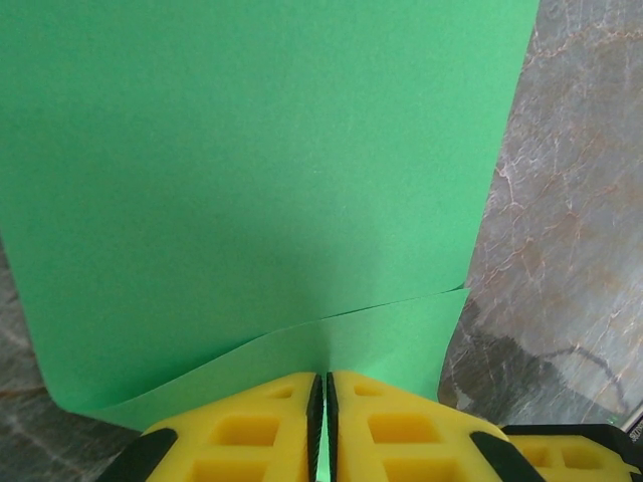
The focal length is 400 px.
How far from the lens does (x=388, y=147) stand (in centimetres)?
8.2

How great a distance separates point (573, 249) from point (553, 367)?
0.205 ft

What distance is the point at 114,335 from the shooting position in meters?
0.062

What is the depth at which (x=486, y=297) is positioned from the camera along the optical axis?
127mm

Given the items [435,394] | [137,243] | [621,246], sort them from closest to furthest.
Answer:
[137,243], [435,394], [621,246]

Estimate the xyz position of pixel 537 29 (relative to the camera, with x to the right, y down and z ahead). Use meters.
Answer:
(0.056, -0.054, 0.100)

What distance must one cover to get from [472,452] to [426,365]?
6.0 centimetres

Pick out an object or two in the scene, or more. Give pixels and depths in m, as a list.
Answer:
- paper (261, 171): 0.068 m

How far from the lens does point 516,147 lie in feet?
0.362

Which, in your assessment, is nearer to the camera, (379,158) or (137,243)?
(137,243)

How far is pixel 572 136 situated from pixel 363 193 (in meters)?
0.088

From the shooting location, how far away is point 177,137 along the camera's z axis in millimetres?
59

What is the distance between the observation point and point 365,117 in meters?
0.077

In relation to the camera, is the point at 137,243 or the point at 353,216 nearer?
the point at 137,243

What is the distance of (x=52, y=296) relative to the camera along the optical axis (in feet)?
0.183

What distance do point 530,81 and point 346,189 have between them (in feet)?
0.216

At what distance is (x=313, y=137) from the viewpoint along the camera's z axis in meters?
0.072

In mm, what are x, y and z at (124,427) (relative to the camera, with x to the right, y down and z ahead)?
(-34, 32, 69)
